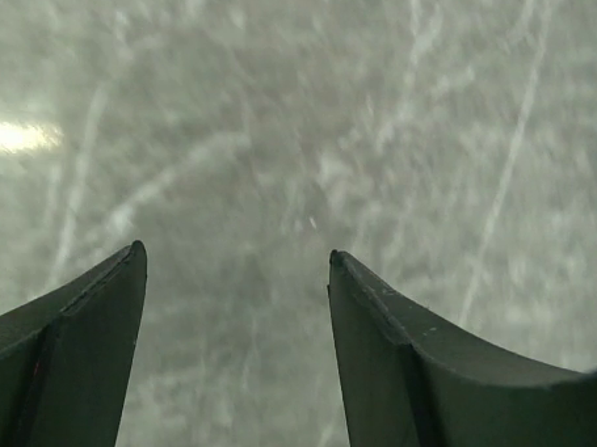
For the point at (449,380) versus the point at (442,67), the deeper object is the point at (442,67).
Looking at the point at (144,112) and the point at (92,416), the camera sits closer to the point at (92,416).
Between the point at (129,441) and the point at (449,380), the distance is 0.282 m.
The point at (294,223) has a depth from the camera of 0.332 m.
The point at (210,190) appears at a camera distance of 0.308 m.
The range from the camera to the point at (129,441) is 0.297 m.
